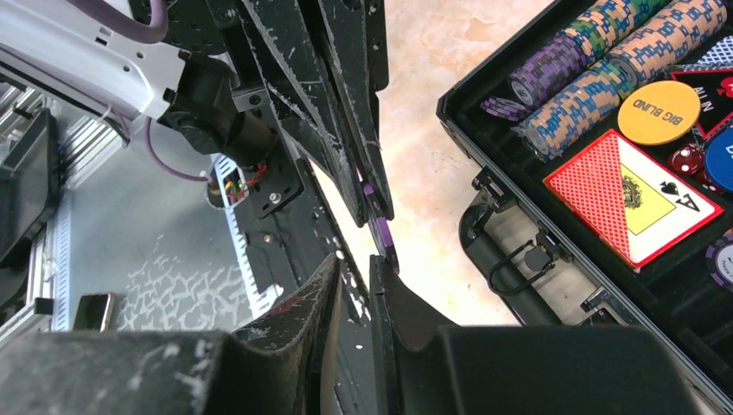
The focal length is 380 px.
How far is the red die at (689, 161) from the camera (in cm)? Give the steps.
True size ≈ 2.0 cm
Edges: (677, 149), (699, 171)
Size in the image = sqrt((699 - 677)^2 + (171 - 149)^2) = 31 px
Depth = focal length * true size / size in the image = 380 * 2.0 / 31 = 24.5 cm
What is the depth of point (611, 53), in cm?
29.2
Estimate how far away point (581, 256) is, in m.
0.25
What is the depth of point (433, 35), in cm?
43.6
